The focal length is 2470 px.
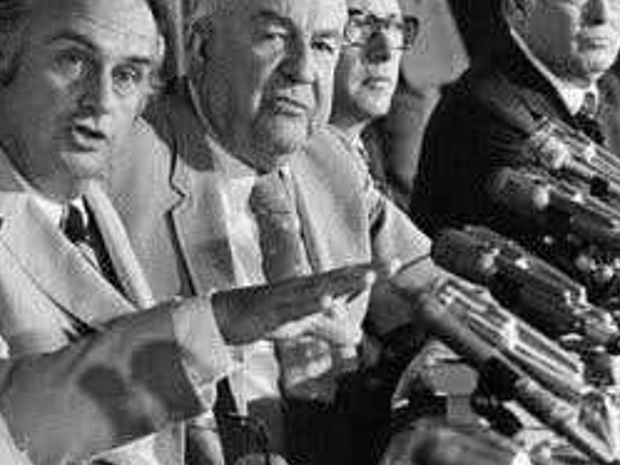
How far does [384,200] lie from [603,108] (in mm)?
830

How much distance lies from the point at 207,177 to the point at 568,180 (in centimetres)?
58

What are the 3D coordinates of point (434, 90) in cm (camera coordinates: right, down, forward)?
(40, -46, 794)

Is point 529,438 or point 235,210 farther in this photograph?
point 235,210

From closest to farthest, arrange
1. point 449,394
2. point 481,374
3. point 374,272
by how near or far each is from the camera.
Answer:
point 481,374
point 374,272
point 449,394

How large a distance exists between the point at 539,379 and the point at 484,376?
5 cm

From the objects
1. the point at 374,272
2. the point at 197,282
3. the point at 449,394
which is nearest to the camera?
the point at 374,272

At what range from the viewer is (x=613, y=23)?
434cm

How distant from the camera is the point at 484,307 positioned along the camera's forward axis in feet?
6.15

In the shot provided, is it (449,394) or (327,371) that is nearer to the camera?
(449,394)

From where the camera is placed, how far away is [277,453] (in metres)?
3.21

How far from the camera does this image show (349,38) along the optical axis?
431cm

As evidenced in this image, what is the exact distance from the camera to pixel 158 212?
327 centimetres

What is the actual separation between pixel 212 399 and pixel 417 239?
101 cm

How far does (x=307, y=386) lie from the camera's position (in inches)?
130

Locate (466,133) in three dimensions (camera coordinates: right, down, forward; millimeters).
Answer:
(259, -165, 4084)

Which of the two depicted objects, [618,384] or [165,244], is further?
[165,244]

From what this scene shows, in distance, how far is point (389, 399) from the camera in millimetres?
3416

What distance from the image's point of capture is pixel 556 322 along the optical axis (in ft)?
7.69

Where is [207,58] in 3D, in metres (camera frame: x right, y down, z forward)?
(-0.14, -0.24, 3.45)

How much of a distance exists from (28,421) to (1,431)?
0.15 metres

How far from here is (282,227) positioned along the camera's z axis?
3441 millimetres

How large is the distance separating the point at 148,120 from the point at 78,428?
1021mm
